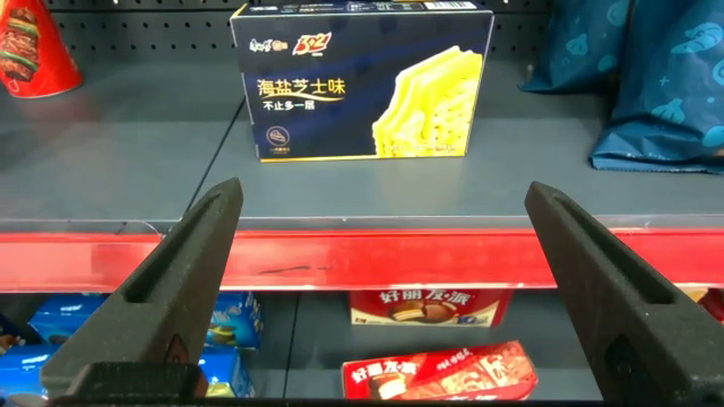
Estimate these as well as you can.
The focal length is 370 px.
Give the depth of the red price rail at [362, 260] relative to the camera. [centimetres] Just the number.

24.8

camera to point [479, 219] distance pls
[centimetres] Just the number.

24.4

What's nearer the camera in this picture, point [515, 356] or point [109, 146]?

point [109, 146]

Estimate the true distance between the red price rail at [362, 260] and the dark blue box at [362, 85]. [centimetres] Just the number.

12.9

